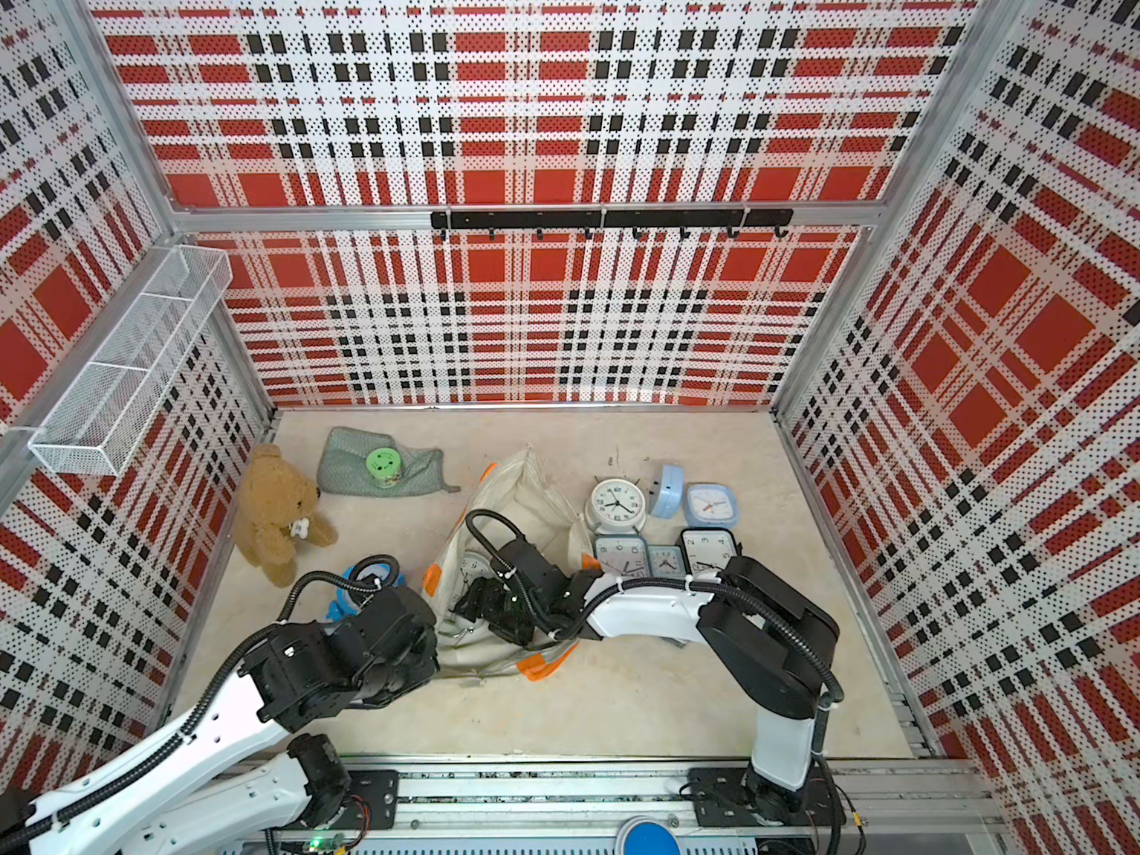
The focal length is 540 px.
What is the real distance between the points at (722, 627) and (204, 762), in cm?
44.7
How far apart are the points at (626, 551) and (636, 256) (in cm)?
53.7
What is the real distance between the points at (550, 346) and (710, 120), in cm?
48.3
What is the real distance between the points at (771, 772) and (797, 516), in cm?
56.7
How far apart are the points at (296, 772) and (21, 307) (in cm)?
63.5
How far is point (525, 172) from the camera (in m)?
0.87
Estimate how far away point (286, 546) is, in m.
0.87
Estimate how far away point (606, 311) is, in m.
1.09
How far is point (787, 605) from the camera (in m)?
0.51
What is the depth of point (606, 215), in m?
0.89
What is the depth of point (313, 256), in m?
0.98
